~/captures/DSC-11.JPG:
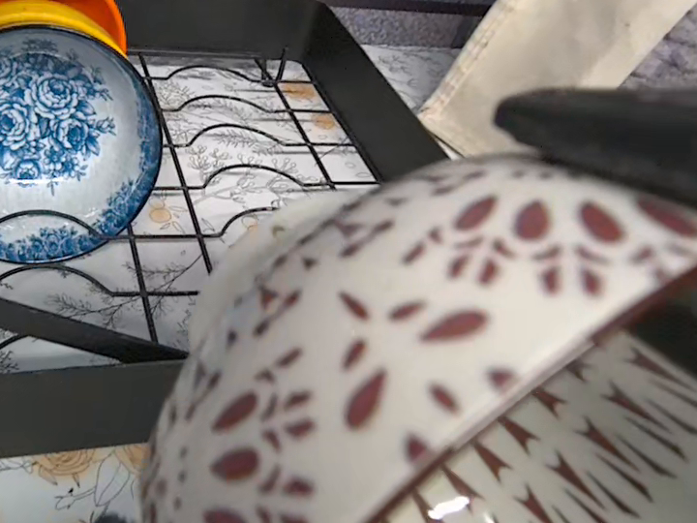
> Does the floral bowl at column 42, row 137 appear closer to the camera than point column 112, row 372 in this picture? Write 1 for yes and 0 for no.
0
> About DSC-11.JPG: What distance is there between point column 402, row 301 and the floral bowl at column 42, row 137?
27.3 centimeters
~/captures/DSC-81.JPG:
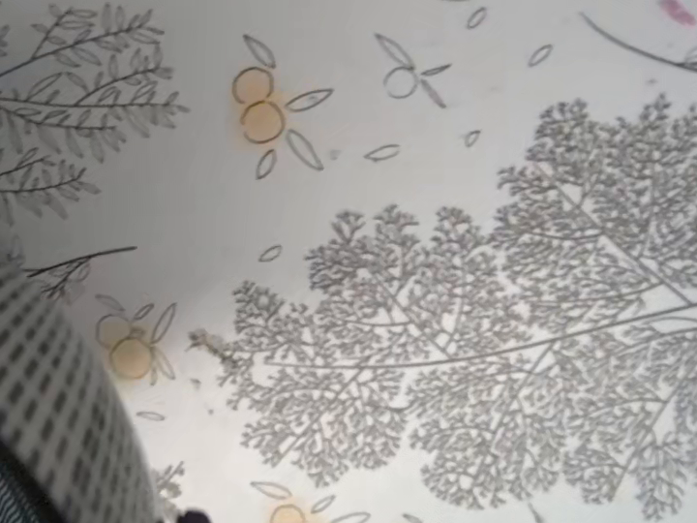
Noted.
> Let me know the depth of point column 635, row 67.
16.1 centimeters
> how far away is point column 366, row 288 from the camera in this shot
16.0 centimeters
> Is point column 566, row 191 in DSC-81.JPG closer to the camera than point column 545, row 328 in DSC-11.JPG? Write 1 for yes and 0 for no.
0
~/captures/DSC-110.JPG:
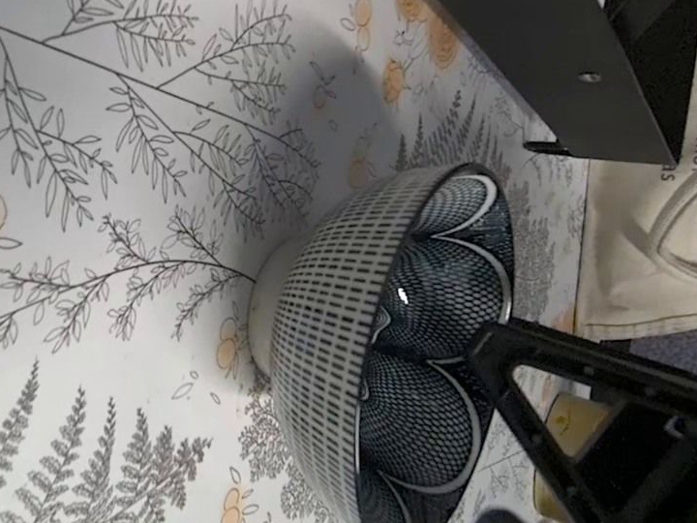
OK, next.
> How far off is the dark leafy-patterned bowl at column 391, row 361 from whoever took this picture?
26.9 centimeters
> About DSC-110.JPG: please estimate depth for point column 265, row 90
21.4 centimeters
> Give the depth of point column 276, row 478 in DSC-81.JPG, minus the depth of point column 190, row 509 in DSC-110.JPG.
-5.3 centimeters
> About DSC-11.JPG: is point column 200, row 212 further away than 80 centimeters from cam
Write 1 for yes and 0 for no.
0
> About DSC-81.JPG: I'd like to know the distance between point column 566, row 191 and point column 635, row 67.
2.8 centimeters
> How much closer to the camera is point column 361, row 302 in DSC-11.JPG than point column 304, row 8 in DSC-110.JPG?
15.6 centimeters
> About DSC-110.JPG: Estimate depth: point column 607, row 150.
42.2 centimeters
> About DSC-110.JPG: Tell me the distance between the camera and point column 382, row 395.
26.3 centimeters
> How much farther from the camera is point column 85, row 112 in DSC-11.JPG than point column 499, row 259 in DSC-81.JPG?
12.2 centimeters
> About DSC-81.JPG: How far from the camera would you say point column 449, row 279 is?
16.3 centimeters
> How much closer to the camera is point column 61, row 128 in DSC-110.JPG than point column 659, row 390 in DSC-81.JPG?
3.3 centimeters
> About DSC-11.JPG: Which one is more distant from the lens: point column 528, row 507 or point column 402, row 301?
Point column 528, row 507
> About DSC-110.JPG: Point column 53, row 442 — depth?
16.1 centimeters
